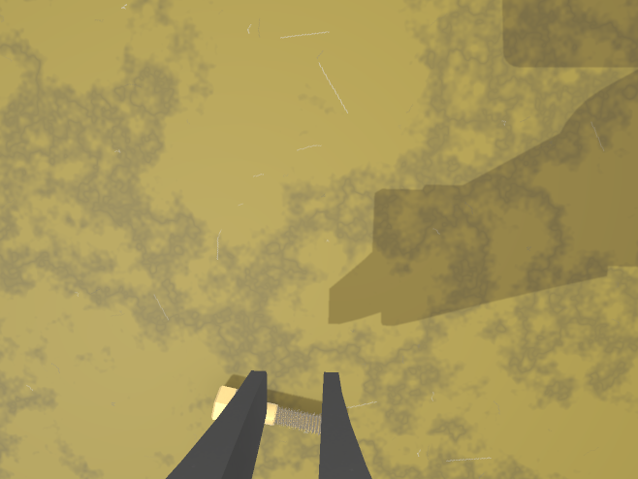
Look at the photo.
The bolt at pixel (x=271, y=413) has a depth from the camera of 6 inches.
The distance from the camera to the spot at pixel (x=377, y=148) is 6 inches.
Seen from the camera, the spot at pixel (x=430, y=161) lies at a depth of 6 inches.
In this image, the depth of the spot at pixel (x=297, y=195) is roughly 6 inches.
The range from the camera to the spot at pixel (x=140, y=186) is 6 inches.
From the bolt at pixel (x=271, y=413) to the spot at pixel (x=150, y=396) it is 2 inches.
